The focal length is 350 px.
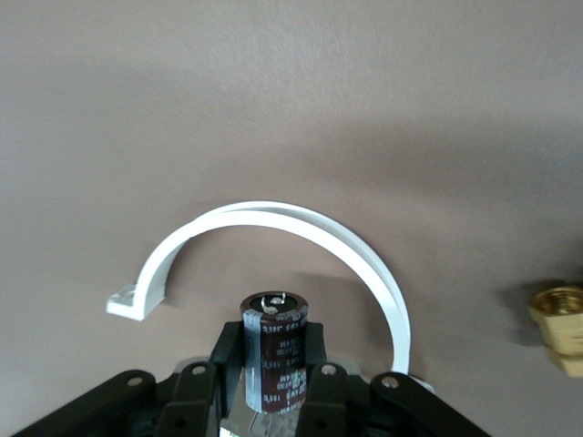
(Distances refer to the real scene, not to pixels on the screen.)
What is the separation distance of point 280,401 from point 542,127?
165 millimetres

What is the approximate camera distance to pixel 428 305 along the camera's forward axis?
0.19 metres

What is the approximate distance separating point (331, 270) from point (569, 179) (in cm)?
12.0

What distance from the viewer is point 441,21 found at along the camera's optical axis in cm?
15.1

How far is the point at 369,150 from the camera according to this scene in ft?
0.57

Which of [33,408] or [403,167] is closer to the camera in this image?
[403,167]

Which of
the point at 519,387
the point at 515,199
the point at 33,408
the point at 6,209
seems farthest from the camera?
the point at 33,408

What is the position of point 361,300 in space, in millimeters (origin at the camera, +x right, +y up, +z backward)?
(38, -45, -200)

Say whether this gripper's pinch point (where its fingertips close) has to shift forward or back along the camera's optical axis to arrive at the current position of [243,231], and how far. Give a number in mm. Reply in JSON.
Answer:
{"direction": "forward", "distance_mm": 40}

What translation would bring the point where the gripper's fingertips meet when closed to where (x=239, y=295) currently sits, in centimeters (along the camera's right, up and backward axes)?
(-2.4, 1.7, -5.5)

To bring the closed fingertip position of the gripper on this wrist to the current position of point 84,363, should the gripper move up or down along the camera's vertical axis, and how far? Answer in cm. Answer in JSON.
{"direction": "down", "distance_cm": 4.8}

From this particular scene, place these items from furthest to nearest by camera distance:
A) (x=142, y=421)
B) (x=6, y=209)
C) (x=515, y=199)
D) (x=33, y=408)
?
(x=33, y=408), (x=6, y=209), (x=515, y=199), (x=142, y=421)

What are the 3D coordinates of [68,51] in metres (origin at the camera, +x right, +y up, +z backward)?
(-0.126, 0.096, -0.196)

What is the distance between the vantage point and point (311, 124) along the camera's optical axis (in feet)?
0.58

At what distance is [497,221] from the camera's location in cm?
17.0

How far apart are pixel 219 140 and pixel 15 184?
0.500 ft

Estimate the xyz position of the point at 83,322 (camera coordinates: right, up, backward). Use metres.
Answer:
(-0.156, -0.074, -0.258)

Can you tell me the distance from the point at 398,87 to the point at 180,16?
114 mm

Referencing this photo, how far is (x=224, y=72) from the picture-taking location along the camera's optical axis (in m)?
0.18

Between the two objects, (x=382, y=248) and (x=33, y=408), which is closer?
(x=382, y=248)

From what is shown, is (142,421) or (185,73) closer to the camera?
(142,421)

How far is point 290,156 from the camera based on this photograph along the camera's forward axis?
7.23 inches

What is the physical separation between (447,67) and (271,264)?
0.13 m

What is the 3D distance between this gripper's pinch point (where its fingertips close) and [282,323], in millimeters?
31

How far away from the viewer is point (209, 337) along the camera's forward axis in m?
0.23

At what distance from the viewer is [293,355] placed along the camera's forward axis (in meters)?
0.15

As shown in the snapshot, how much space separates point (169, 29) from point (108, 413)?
17.3 cm
